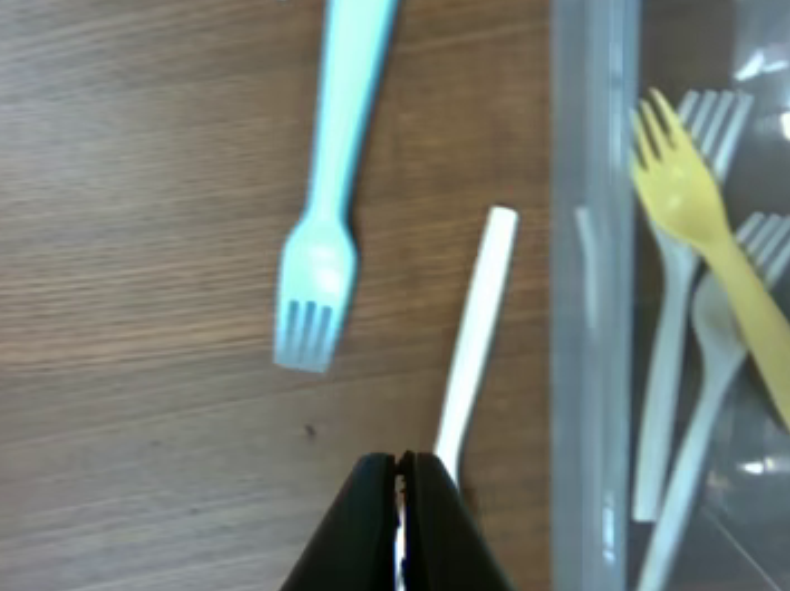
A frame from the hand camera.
1. On which side, left or right, of the fingers is the yellow fork near x=677, y=186?
right
2. how far left-right is the blue fork near x=313, y=275 relative to the hand
In m, please.
I'd say 0.033 meters to the left.
3. from the fingertips, is the white fork near x=715, y=110 under 0.4 meters away
Yes or no?
yes
4. Along the direction of approach, how far does the yellow fork near x=677, y=186 lie ahead of the tips (m)?
The yellow fork near x=677, y=186 is 0.170 meters ahead.
